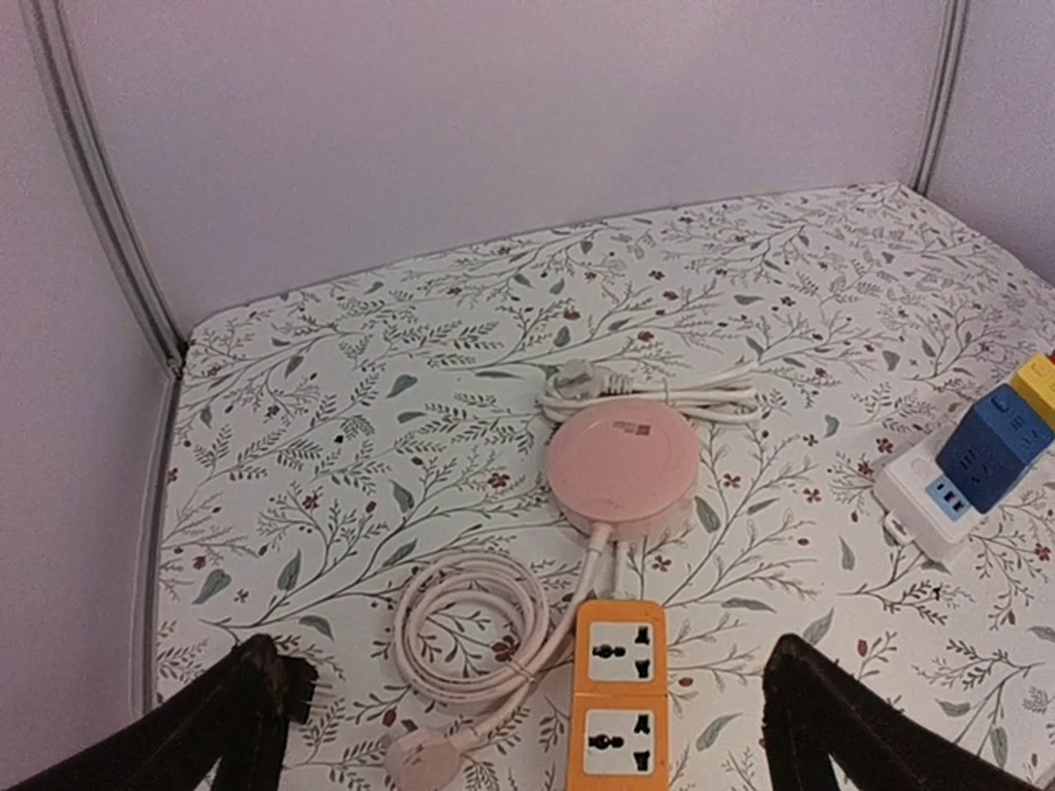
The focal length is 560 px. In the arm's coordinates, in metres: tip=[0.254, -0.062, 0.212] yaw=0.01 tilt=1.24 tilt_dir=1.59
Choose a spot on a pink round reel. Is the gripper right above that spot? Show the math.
Pink round reel: pixel (623, 457)
Where the gripper would land: (537, 787)
Gap right in the image ≈ 0.058 m
Gap up in the image ≈ 0.194 m
Image right, in the arm's axes = (cos(yaw), sin(yaw)) = (cos(0.01), sin(0.01)) = (1.000, 0.010)
Image up, in the arm's axes = (-sin(yaw), cos(yaw)) = (-0.010, 1.000)
Move = gap right × image right + gap up × image up = 0.058 × (1.000, 0.010) + 0.194 × (-0.010, 1.000) = (0.056, 0.195) m
Target = tip + move = (0.254, -0.062) + (0.056, 0.195) = (0.310, 0.133) m
Length of the move = √(0.056² + 0.195²) = 0.203 m
Lined up (within 0.02 m)? 0.203 ≥ 0.02, so no
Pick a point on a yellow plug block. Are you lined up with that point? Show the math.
Yellow plug block: pixel (620, 707)
Where the gripper would land: (537, 787)
Gap right in the image ≈ 0.041 m
Gap up in the image ≈ 0.037 m
Image right, in the arm's axes = (cos(yaw), sin(yaw)) = (cos(0.01), sin(0.01)) = (1.000, 0.010)
Image up, in the arm's axes = (-sin(yaw), cos(yaw)) = (-0.010, 1.000)
Move = gap right × image right + gap up × image up = 0.041 × (1.000, 0.010) + 0.037 × (-0.010, 1.000) = (0.041, 0.037) m
Target = tip + move = (0.254, -0.062) + (0.041, 0.037) = (0.295, -0.025) m
Length of the move = √(0.041² + 0.037²) = 0.055 m
Lined up (within 0.02 m)? 0.055 ≥ 0.02, so no
